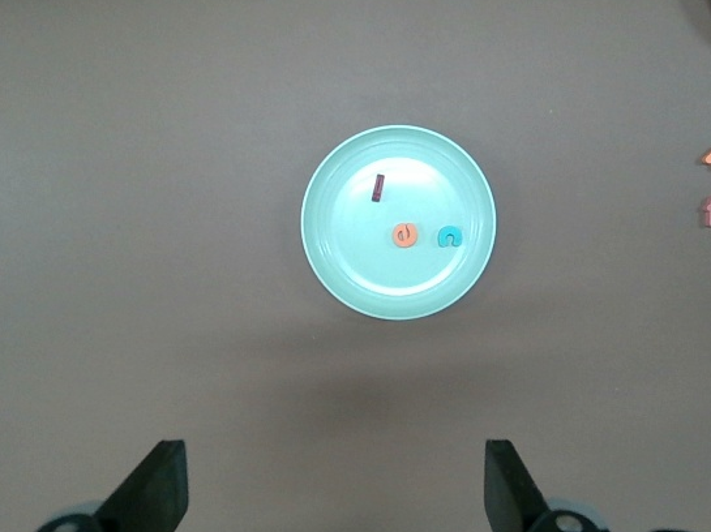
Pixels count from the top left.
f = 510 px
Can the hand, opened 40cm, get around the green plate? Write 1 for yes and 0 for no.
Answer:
1
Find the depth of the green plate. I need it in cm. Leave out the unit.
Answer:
52.8
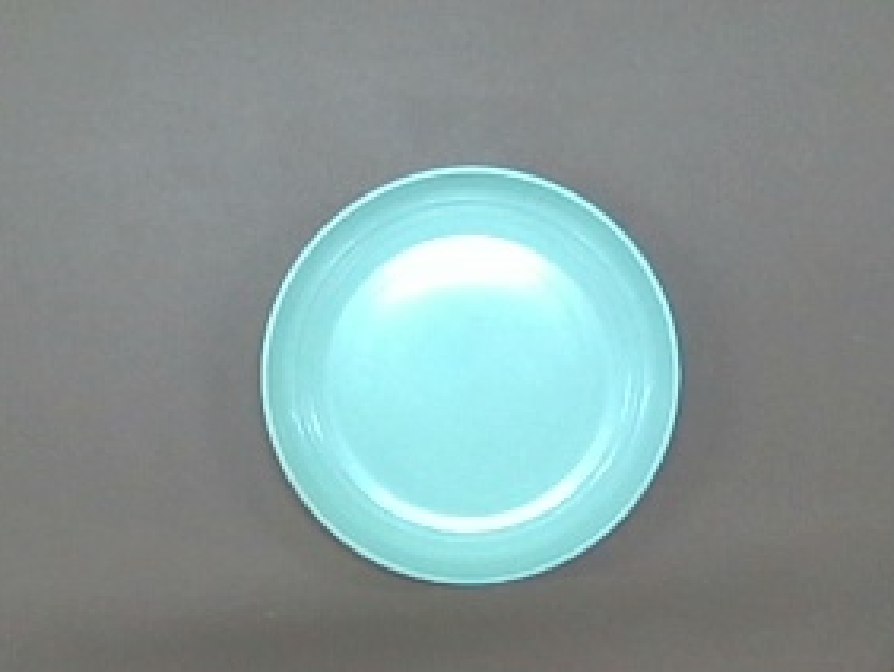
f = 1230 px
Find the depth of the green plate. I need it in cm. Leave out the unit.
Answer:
59.9
